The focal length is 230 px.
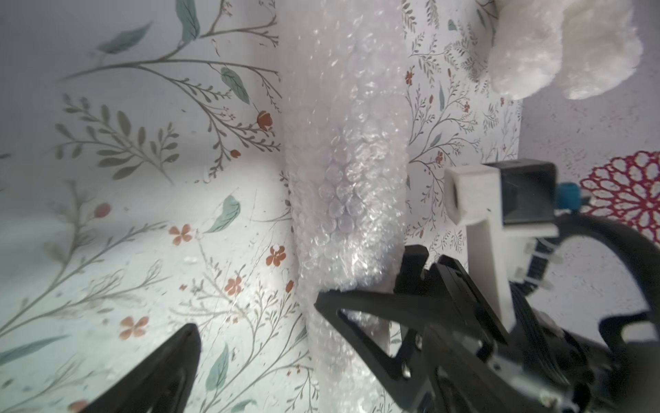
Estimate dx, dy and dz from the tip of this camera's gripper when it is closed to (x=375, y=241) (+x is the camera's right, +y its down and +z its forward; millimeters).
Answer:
(37, -29, 44)

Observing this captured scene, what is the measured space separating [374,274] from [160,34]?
17.3cm

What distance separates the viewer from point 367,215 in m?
0.135

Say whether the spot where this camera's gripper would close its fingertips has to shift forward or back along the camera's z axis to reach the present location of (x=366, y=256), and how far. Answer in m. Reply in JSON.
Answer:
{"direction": "forward", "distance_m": 0.045}

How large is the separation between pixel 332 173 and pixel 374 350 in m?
0.110

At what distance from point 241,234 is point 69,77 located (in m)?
0.109

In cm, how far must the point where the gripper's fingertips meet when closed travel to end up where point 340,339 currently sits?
7.7

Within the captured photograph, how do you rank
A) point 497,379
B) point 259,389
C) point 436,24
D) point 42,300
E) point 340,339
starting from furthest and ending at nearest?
point 436,24 → point 259,389 → point 340,339 → point 42,300 → point 497,379

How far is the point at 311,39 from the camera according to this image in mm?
123

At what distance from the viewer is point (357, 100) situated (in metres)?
0.124

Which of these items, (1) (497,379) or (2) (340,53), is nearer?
(1) (497,379)

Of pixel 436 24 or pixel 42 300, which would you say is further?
pixel 436 24

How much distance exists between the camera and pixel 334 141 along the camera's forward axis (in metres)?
0.127

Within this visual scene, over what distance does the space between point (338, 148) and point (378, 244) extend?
59 millimetres

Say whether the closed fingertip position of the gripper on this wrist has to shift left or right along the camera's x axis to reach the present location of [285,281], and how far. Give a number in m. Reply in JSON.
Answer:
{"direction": "left", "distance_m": 0.022}

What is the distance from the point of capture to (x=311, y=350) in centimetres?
18.9

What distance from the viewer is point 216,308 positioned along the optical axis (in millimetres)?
153

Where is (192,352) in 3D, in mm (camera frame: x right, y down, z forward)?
(-47, 54, 90)

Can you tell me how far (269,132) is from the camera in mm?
159

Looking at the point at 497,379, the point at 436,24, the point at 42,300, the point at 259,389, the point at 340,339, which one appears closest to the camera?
the point at 497,379

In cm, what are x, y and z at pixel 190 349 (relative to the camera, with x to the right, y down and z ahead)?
(-4.7, 5.2, 8.9)

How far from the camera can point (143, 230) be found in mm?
126

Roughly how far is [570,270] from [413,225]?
0.505 m

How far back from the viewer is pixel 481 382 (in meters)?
0.063

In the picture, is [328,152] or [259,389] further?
[259,389]

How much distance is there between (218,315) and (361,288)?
9.6 cm

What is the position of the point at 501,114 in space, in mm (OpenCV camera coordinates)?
(310, -139, 380)
